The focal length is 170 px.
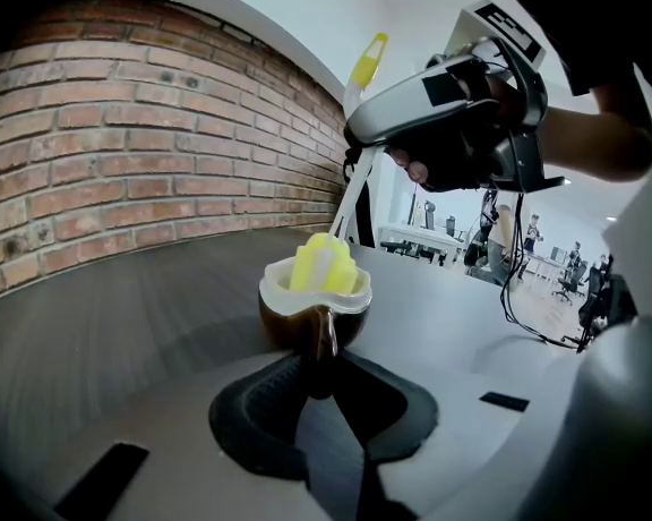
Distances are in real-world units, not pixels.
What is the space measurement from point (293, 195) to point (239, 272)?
1.786 ft

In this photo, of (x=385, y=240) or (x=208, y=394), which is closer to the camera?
(x=208, y=394)

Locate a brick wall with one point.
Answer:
(125,145)

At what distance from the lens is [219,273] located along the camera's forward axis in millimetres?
257

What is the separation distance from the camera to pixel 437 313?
218mm

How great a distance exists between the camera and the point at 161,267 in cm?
23.9

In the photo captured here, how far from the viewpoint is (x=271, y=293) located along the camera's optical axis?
0.122m

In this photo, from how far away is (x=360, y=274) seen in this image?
133 millimetres

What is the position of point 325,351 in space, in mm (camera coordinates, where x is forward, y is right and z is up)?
(98, 0, -56)

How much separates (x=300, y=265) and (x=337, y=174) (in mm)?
1008

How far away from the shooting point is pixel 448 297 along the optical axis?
0.872 ft

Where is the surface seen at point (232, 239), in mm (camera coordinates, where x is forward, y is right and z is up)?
(446, -265, 60)

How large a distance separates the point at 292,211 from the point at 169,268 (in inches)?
22.29

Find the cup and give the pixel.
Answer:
(316,306)

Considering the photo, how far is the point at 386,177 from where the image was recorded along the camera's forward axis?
46.78 inches

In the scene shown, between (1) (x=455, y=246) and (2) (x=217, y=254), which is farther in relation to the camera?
(1) (x=455, y=246)

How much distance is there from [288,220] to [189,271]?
52.6 cm

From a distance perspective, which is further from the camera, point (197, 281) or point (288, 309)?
point (197, 281)

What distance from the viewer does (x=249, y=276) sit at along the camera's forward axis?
0.859 feet
